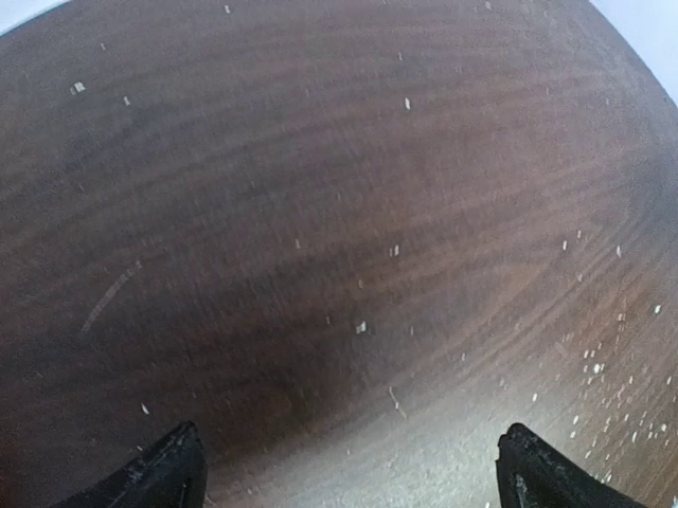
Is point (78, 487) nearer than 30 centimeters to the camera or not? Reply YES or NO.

YES

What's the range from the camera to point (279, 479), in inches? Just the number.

6.1

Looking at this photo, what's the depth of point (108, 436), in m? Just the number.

0.143

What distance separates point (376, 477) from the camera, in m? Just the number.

0.162

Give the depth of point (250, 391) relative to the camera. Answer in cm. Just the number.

16.5

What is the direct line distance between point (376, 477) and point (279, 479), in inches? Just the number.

2.0

